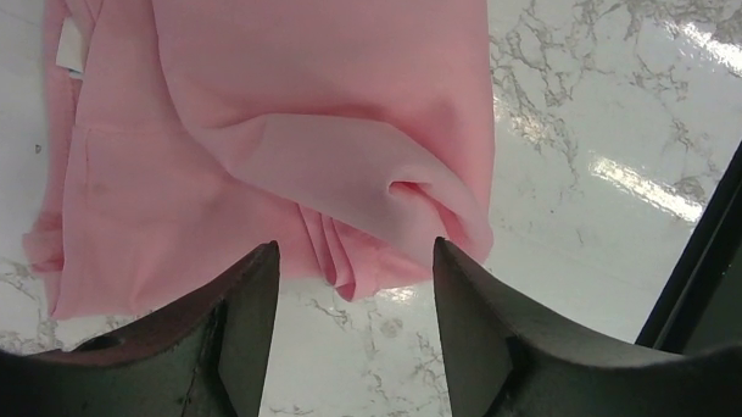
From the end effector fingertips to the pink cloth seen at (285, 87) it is 0.083 meters.
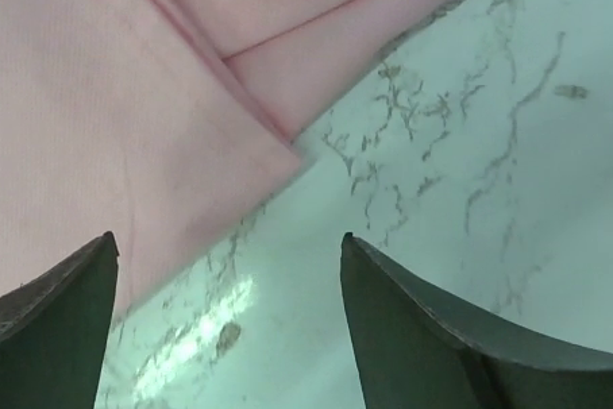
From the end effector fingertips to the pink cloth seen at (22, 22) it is 0.103 meters.
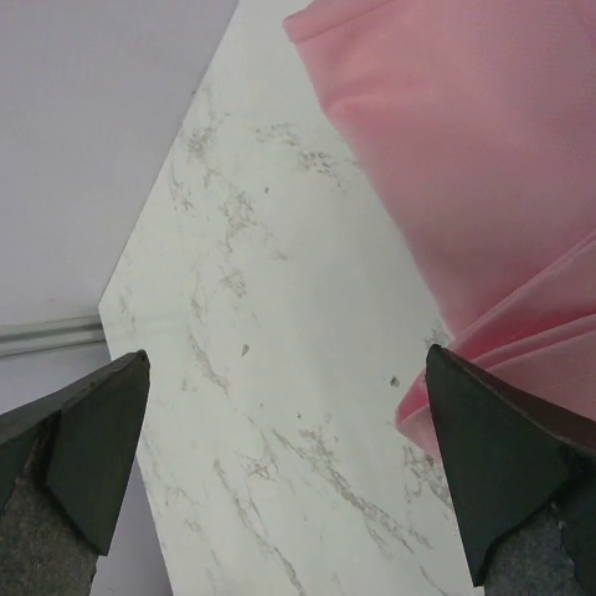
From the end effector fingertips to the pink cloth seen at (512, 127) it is 0.104 meters.
